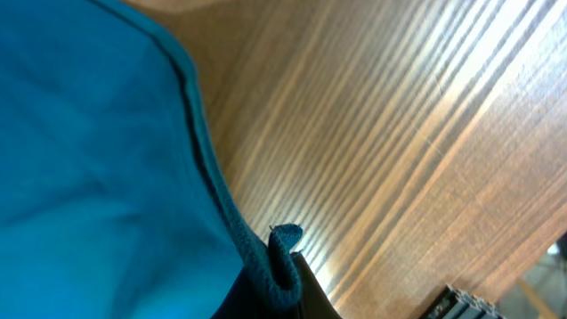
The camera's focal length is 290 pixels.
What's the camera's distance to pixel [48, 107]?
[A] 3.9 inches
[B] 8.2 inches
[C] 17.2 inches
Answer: [B]
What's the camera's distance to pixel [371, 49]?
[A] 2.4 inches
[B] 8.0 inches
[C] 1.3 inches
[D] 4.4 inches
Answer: [B]
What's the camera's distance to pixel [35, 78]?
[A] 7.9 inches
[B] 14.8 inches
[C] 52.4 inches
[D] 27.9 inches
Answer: [A]
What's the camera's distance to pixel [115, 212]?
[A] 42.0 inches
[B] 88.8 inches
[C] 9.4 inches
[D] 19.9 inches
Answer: [C]
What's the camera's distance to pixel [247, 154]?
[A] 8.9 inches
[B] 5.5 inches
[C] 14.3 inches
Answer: [A]
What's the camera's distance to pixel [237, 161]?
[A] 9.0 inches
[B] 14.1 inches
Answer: [A]
